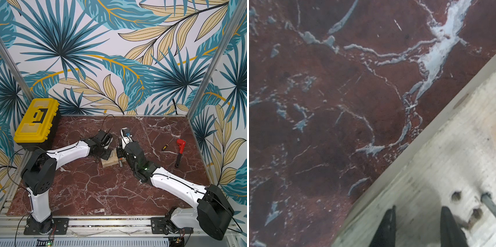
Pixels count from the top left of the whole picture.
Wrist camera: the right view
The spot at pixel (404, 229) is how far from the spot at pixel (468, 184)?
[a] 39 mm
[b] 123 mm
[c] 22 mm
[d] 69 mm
[a] 39 mm
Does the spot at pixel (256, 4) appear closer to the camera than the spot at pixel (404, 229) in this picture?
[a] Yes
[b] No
[b] No
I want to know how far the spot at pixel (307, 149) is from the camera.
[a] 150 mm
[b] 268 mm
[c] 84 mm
[a] 150 mm
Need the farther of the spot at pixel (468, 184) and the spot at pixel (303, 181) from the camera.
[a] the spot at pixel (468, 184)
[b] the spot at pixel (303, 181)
[b] the spot at pixel (303, 181)
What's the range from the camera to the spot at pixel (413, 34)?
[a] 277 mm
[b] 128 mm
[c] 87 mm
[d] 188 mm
[b] 128 mm
